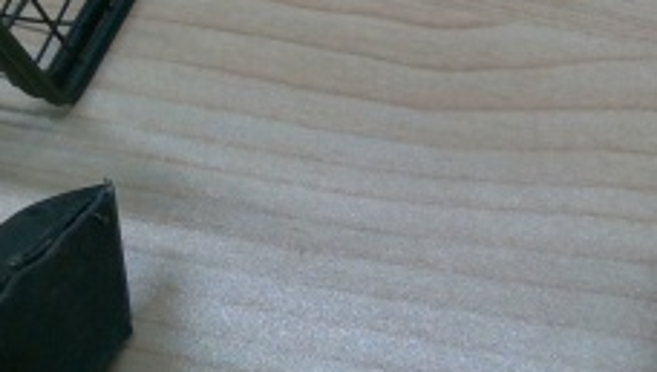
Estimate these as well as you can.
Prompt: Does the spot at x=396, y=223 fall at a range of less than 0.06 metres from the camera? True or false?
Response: false

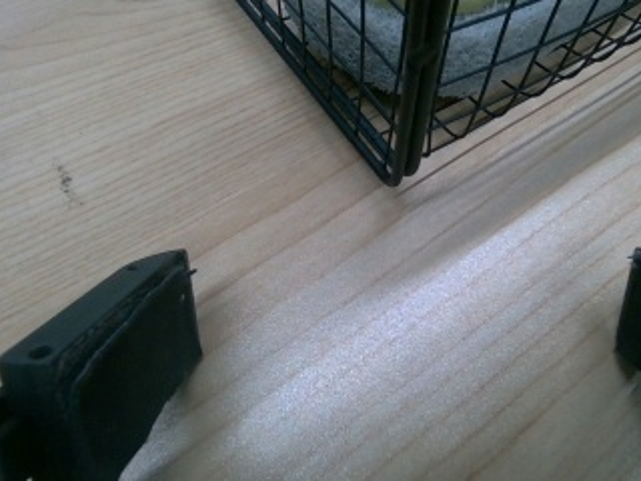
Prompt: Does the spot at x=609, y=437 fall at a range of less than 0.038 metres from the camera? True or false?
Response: false

